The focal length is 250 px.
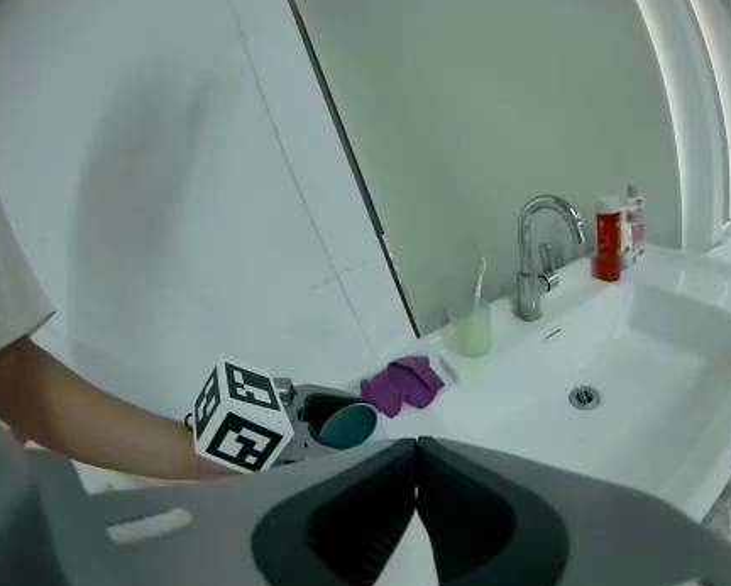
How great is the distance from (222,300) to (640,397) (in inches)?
32.70

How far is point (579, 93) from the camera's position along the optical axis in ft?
1.714

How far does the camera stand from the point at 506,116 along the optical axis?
54.3cm

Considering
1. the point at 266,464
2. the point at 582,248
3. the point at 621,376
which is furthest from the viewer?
the point at 582,248

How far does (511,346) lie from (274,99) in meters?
0.621

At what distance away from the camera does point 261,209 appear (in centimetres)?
43.4

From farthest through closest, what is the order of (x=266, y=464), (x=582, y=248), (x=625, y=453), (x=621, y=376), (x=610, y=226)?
(x=582, y=248)
(x=610, y=226)
(x=621, y=376)
(x=625, y=453)
(x=266, y=464)

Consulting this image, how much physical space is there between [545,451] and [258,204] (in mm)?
665

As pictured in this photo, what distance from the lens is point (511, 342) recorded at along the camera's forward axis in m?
0.445

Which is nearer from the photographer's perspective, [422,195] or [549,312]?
[549,312]

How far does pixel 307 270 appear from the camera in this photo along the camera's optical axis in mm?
469

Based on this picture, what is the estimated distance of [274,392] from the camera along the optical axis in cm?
24.1

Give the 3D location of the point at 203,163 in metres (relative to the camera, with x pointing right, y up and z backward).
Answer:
(-0.285, 0.223, -0.402)

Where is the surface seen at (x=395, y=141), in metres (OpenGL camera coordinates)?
(0.057, 0.351, -0.550)

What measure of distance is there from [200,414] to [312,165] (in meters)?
0.390

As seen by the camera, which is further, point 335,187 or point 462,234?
point 462,234

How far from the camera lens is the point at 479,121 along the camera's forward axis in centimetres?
54.5

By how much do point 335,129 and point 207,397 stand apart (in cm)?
42.6

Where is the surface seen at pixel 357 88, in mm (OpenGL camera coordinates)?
(-35, 462, -511)

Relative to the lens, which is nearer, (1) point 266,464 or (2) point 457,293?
(1) point 266,464

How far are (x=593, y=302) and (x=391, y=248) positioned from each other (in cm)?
49.0

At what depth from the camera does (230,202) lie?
0.426 m

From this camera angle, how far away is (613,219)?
16.16 inches
